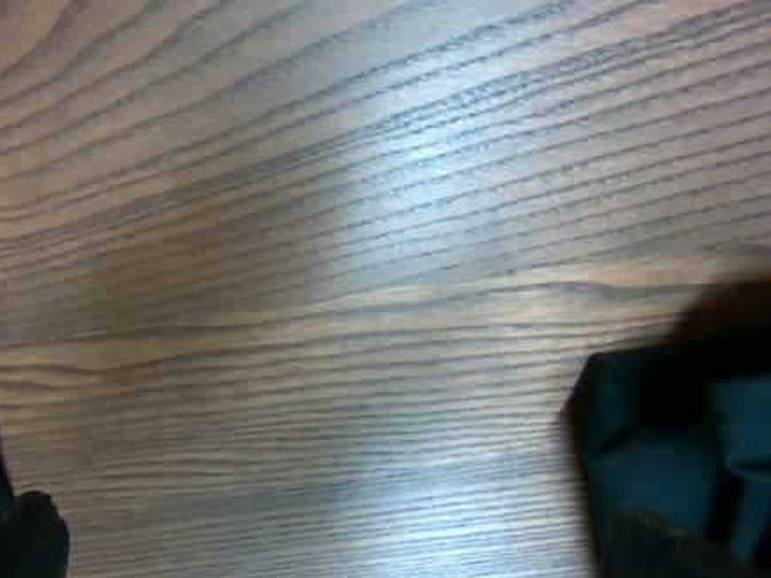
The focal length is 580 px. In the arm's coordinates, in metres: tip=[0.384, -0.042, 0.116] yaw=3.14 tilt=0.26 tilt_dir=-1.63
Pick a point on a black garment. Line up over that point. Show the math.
Black garment: at (741, 424)
Spot straight below the gripper: (328, 347)
Offset right in the image ≈ 0.142 m
Offset up in the image ≈ -0.021 m
Image right, in the arm's axes = (cos(yaw), sin(yaw)) = (cos(3.14), sin(3.14)) = (-1.000, 0.002)
Image up, in the arm's axes = (-sin(yaw), cos(yaw)) = (-0.002, -1.000)
Move = offset right * image right + offset up * image up = 0.142 * (-1.000, 0.002) + (-0.021) * (-0.002, -1.000) = (-0.142, 0.021) m
New position = tip + move = (0.384, -0.042) + (-0.142, 0.021) = (0.242, -0.021) m
Length of the move = sqrt((-0.142)^2 + 0.021^2) = 0.144 m
Lined up before moving (within 0.02 m)? 0.144 >= 0.02, so no
